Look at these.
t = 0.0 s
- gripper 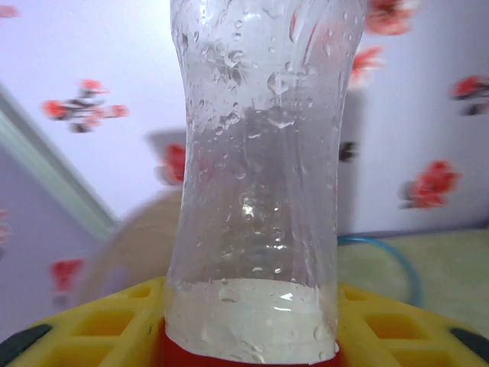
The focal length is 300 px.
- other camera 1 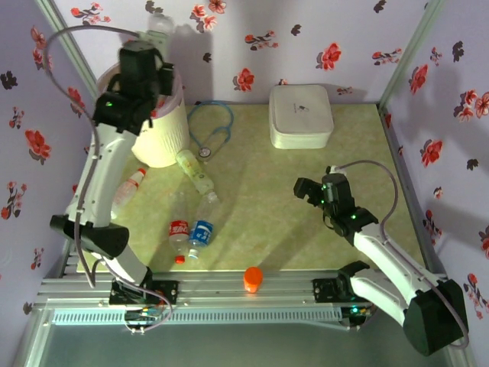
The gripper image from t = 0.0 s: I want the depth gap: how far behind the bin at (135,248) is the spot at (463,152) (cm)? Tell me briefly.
Looks like 11 centimetres.
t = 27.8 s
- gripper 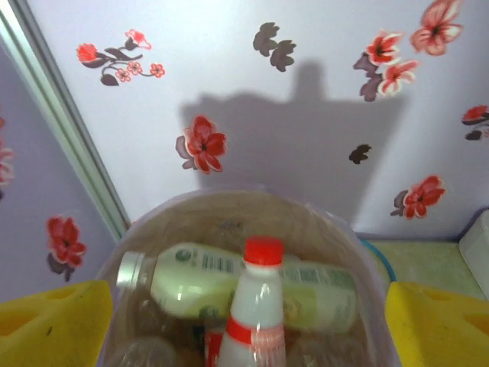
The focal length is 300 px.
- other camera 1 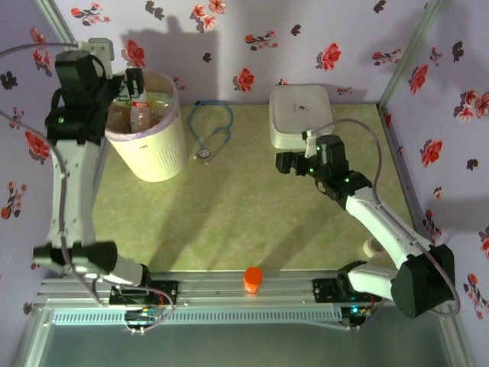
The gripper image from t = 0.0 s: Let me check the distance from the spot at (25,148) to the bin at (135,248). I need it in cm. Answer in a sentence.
It's about 26 centimetres.
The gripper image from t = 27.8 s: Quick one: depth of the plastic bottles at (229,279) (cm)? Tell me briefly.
Roughly 25 centimetres.
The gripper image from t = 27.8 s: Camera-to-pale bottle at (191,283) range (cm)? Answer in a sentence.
I'd estimate 25 centimetres.
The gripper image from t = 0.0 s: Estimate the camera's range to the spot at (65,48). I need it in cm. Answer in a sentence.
Its depth is about 37 centimetres.
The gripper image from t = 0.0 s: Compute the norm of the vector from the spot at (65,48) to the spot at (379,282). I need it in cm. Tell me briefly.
Approximately 60 centimetres.
